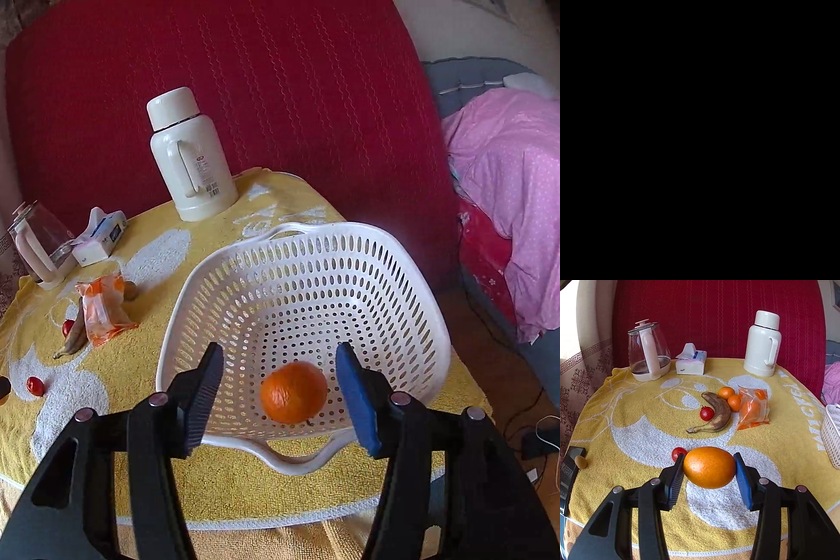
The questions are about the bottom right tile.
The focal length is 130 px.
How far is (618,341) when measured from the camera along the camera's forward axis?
0.70m

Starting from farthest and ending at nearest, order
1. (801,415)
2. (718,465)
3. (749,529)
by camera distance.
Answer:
(801,415), (749,529), (718,465)

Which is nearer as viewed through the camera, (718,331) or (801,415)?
(801,415)

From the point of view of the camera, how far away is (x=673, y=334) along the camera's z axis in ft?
2.30

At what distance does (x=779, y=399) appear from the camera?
1.060ft

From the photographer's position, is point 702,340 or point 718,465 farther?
point 702,340

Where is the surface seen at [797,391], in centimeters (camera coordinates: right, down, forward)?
(32.8, -9.8, 35.4)

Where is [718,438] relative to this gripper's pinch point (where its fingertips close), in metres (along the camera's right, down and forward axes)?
(0.024, -0.003, 0.112)

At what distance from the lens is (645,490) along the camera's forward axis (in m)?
0.07

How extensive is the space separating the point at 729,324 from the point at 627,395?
0.74 metres

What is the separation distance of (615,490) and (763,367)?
0.50 meters

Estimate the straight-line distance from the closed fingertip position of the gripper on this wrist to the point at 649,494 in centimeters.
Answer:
7.7

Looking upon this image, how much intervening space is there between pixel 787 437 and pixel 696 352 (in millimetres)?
407

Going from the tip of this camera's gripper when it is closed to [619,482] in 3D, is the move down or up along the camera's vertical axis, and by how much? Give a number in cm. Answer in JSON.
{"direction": "down", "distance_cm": 6.7}

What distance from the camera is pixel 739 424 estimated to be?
247mm

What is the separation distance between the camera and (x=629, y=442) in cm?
23.5

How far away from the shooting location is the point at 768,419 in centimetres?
25.7

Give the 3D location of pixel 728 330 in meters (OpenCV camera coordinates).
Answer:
(0.171, -0.575, 0.688)

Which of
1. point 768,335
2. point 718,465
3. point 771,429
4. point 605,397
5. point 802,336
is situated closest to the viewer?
point 718,465

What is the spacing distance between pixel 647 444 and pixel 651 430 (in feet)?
0.11

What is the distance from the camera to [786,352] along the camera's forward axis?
71.9 cm

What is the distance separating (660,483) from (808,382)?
47.67 inches

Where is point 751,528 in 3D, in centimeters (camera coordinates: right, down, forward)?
(6.5, 14.5, 12.1)

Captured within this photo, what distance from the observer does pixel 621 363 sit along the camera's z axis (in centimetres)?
79.6

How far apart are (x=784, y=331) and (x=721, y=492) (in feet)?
3.44

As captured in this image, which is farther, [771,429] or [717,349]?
[717,349]

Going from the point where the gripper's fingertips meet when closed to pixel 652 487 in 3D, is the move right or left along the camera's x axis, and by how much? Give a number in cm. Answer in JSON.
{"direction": "left", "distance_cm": 3.8}
